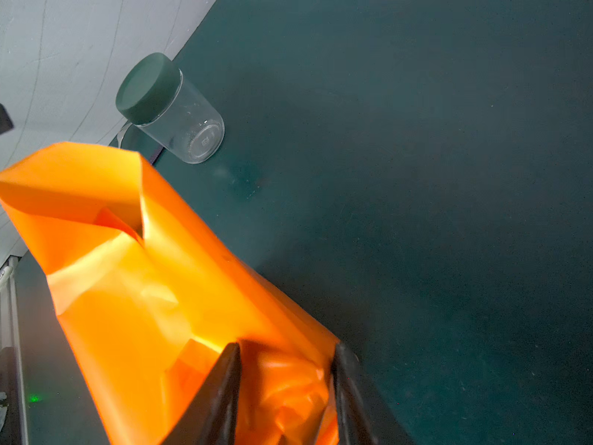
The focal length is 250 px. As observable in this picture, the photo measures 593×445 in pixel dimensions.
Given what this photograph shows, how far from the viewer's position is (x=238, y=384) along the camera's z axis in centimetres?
9.4

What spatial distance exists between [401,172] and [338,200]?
62 mm

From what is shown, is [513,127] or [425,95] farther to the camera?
[425,95]

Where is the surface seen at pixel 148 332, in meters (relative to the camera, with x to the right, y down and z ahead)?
(-0.071, 0.049, 0.114)

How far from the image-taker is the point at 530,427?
16.1 centimetres

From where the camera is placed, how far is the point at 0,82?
1.221 feet

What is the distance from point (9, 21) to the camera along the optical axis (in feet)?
1.157

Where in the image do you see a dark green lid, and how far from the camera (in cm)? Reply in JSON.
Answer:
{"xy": [148, 89], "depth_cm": 26.2}

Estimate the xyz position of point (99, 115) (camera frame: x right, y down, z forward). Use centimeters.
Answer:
(-41.6, -21.1, 48.9)

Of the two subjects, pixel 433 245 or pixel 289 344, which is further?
pixel 433 245

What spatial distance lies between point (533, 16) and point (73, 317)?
42.9cm

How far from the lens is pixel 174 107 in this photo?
0.947 feet

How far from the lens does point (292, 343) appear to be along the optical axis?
0.311ft

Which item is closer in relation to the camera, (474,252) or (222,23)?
(474,252)

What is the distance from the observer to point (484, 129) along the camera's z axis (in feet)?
0.756

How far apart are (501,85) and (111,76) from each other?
635 mm

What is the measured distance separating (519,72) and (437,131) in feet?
0.268

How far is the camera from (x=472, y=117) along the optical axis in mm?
238
